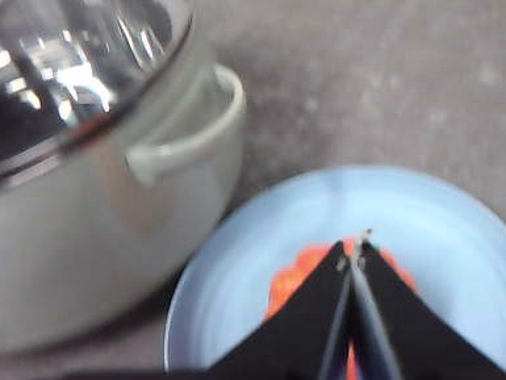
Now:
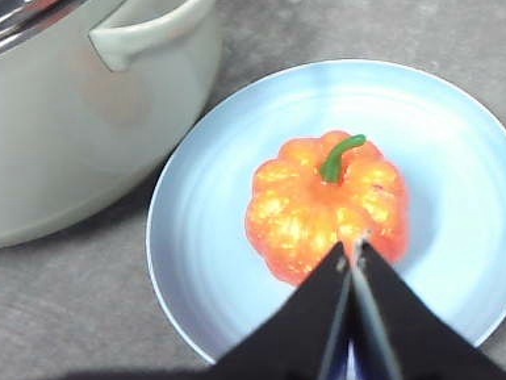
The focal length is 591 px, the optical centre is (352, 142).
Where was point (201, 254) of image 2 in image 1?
hidden
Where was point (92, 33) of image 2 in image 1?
[127, 152]
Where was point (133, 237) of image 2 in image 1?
[151, 341]
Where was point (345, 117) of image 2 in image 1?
[359, 222]
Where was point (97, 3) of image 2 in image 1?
[134, 122]
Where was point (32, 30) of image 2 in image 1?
[72, 153]
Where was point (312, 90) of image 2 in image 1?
[327, 195]
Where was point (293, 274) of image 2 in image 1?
out of view
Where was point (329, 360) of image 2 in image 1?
on the gripper
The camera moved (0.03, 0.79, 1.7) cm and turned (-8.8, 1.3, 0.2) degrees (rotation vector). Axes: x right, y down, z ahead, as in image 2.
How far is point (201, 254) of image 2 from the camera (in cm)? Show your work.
Match in image 1: hidden, so can't triangulate
Depth ≈ 31.8 cm
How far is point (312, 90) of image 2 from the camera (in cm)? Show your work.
Match in image 1: (327, 195)
Lens distortion: small
With the camera's turn undone = (327, 195) rotated by (8.8, -1.3, -0.2) degrees = (314, 104)
Parallax in y = 104 − 90 = 14 px
Pixels from centre = 104 − 142 = -38 px
Depth = (focal length × move down − pixels from centre × move ahead) ÷ parallax = (591 × 0.79 − (-38) × 1.7) ÷ 14 = (466.89 − (-64.6)) ÷ 14 = 531.49 ÷ 14 = 38.0 cm
